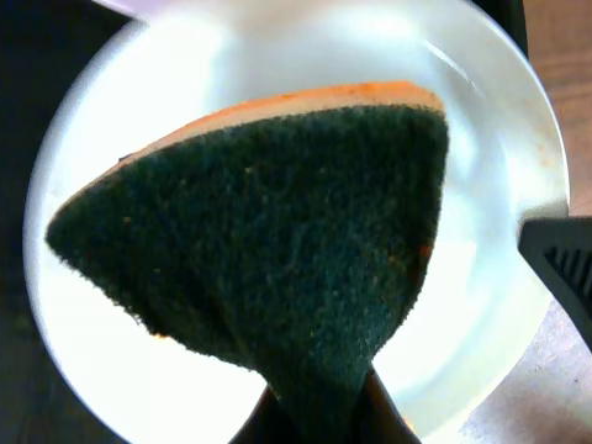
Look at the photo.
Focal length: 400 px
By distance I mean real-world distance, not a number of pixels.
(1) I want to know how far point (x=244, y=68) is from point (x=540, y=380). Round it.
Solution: 29cm
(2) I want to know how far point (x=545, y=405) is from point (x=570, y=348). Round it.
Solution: 5cm
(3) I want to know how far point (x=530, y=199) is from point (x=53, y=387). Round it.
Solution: 20cm
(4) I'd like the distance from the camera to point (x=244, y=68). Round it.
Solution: 14cm
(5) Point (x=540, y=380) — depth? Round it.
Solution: 27cm
